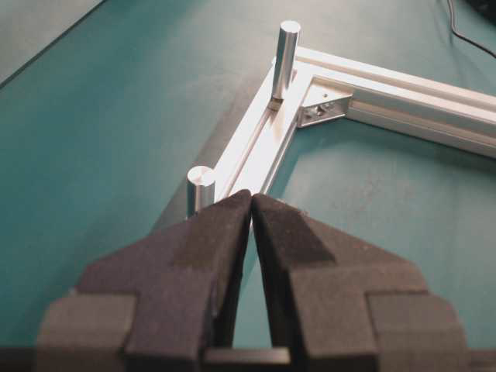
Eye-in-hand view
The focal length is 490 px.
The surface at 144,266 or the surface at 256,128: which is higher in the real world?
The surface at 144,266.
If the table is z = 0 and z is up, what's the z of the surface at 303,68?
25 mm.
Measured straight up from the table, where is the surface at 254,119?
25 mm.
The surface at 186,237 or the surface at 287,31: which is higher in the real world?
The surface at 186,237.
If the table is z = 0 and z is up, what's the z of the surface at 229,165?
27 mm.
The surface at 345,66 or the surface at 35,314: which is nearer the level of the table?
The surface at 35,314.
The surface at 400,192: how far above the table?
0 mm.
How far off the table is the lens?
233 mm.
